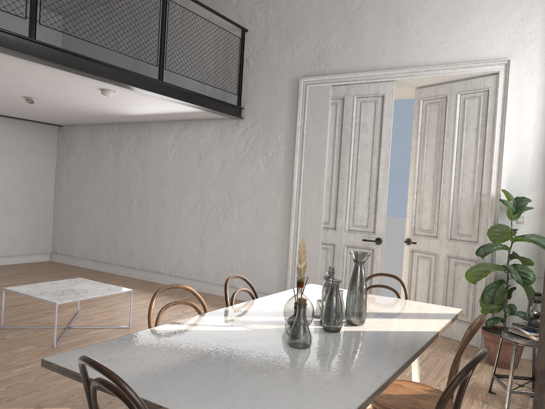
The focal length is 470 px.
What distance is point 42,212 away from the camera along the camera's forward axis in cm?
846

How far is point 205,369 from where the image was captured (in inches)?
68.6

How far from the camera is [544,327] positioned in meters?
1.60

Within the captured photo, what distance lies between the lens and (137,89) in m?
4.90

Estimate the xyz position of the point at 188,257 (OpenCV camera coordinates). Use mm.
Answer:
(-1229, 716, 6917)

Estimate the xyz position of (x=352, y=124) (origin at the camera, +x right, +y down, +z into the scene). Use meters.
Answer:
(0.95, -0.99, 5.60)

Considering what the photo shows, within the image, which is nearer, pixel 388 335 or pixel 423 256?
pixel 388 335

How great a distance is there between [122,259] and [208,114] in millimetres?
2959

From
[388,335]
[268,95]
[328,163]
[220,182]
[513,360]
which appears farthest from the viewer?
[220,182]

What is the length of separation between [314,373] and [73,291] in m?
3.50

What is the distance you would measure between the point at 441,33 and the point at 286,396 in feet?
15.3

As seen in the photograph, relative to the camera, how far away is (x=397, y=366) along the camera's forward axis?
1.90 meters

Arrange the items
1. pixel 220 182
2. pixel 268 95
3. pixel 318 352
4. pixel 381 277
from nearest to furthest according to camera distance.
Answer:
pixel 318 352
pixel 381 277
pixel 268 95
pixel 220 182

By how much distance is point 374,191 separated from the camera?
18.0 ft

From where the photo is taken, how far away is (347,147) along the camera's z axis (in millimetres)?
5641

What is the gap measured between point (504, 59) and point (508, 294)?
2308mm

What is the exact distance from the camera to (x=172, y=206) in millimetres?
7093

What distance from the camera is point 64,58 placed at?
4150 mm

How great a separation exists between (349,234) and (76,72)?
133 inches

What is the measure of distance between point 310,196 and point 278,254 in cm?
88

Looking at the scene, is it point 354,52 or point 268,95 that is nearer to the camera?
point 354,52

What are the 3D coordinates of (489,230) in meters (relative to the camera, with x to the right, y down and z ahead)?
(2.14, 0.21, 4.66)

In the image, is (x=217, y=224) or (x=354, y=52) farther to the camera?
(x=217, y=224)
